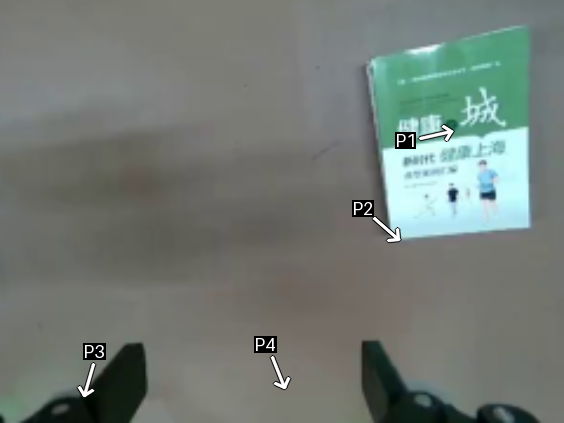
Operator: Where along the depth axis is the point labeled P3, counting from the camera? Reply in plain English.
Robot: From the viewpoint of this photo, the point labeled P3 is 10.4 cm away.
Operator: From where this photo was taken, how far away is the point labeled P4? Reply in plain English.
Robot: The estimated depth of the point labeled P4 from the camera is 65.2 cm.
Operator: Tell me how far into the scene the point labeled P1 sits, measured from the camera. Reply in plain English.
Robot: The range from the camera to the point labeled P1 is 45.9 cm.
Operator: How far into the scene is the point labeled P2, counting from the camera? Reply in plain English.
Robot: The camera is separated from the point labeled P2 by 54.7 cm.
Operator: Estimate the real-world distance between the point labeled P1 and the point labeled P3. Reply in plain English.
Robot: The distance separating the point labeled P1 and the point labeled P3 is roughly 47.1 cm.
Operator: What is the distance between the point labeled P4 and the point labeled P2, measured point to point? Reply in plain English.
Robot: The straight-line distance between the point labeled P4 and the point labeled P2 is 33.9 cm.
